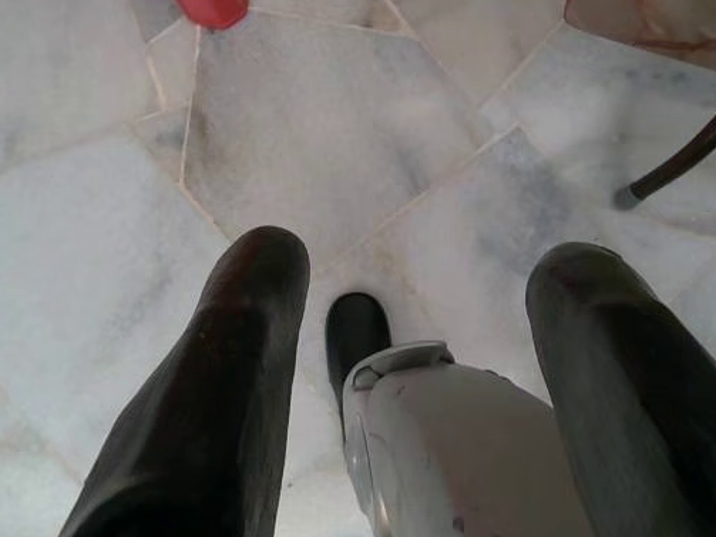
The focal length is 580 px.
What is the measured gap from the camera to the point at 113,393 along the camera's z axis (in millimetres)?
654

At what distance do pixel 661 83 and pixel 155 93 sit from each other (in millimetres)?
589

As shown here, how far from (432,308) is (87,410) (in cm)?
39.7

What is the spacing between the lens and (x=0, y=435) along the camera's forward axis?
2.146 ft

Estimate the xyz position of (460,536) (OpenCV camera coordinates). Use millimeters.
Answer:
(23, 60, 132)

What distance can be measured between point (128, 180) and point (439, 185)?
349 millimetres

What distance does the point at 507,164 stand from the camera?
66.3 cm

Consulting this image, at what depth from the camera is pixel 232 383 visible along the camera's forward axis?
0.213 ft

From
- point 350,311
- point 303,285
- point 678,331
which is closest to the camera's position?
point 678,331

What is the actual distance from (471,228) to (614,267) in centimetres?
57.8

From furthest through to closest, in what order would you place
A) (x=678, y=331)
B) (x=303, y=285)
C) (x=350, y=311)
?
(x=350, y=311) > (x=303, y=285) > (x=678, y=331)

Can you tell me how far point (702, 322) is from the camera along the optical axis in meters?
0.673

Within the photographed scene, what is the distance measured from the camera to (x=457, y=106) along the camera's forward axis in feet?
2.170

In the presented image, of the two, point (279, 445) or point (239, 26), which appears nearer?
point (279, 445)

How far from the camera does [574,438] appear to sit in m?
0.085

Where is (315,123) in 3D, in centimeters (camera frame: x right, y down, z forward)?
(-4.9, -16.5, 65.6)

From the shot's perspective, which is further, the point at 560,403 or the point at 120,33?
the point at 120,33

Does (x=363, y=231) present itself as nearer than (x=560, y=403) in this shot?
No

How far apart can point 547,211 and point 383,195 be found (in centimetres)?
19.1

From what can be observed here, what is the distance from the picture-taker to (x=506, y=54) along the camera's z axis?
2.177 feet

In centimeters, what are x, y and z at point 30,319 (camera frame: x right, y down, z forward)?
(-36.2, 5.6, 65.4)

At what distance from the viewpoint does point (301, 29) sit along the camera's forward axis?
657 mm

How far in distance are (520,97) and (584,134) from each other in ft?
0.286
